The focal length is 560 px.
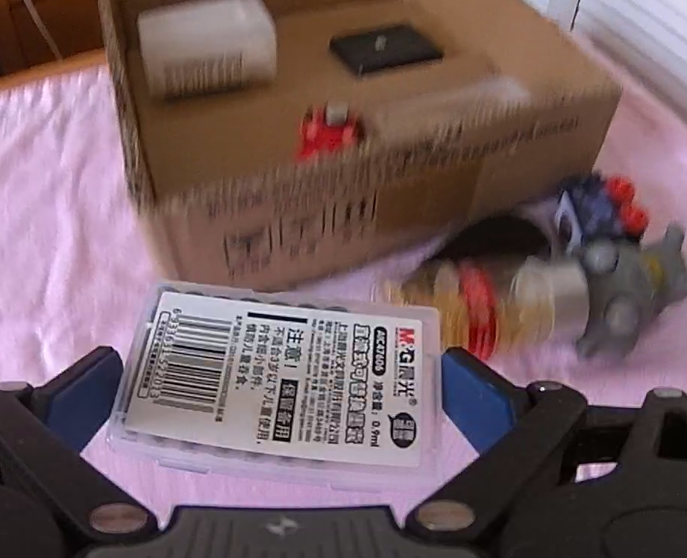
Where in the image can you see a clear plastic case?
(281, 383)

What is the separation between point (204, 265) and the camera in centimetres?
22.3

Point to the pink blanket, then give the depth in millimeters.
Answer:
(5, 230), 273 millimeters

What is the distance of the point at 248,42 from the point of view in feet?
1.02

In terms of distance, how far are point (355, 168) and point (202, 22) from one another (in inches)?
6.88

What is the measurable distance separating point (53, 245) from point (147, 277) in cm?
6.2

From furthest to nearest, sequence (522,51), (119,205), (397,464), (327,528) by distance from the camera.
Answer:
1. (522,51)
2. (119,205)
3. (397,464)
4. (327,528)

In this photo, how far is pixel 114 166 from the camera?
0.31 metres

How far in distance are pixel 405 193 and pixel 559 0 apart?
583 millimetres

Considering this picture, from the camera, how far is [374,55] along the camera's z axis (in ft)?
1.15

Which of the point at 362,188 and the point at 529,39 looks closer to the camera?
the point at 362,188

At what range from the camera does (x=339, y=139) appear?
0.778ft

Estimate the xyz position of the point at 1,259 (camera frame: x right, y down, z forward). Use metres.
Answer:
(-0.185, -0.007, 0.262)

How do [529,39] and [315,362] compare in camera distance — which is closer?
[315,362]

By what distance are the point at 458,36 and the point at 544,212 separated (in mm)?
164

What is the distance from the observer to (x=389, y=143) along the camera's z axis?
216 mm

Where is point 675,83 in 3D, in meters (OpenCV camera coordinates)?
(0.397, -0.214, 0.537)

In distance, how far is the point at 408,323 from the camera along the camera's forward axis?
6.08 inches

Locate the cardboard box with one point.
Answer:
(363,140)

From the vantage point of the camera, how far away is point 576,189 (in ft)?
0.94

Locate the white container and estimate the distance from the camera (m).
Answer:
(206, 54), 0.305 m
